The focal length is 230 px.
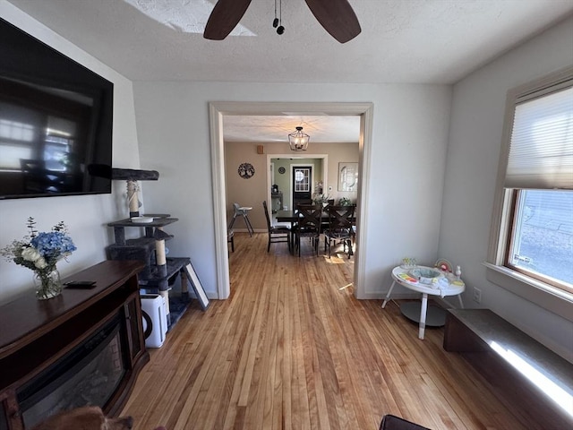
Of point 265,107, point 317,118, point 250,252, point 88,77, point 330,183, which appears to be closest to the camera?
point 88,77

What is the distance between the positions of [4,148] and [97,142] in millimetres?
565

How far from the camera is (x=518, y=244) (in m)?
1.80

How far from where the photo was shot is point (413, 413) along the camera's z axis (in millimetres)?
1381

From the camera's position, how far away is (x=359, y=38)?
5.35 ft

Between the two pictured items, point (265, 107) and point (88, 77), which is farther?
point (265, 107)

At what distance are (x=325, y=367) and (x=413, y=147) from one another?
7.48 feet

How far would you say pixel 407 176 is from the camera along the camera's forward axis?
2.52m

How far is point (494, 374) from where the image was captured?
1.64 metres

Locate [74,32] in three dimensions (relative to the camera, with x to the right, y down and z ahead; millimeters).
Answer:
(-1434, -1234, 1554)

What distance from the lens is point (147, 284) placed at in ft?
6.75

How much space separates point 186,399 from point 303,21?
252 cm

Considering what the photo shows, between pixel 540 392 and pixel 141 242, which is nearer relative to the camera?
pixel 540 392

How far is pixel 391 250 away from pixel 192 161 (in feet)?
7.95

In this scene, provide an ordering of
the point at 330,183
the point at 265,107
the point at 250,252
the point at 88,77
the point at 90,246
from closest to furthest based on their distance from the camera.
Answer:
the point at 88,77, the point at 90,246, the point at 265,107, the point at 250,252, the point at 330,183

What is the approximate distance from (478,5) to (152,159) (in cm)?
281

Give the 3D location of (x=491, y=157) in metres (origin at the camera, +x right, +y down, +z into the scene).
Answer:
(1.74, -0.49, 1.94)

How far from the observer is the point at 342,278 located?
331 centimetres

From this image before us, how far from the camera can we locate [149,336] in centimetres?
190

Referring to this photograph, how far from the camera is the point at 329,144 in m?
6.12

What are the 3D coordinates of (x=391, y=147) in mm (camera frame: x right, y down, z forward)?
(1128, -725, 2461)

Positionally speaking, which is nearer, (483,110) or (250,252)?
(483,110)

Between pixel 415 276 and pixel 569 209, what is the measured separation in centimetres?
114
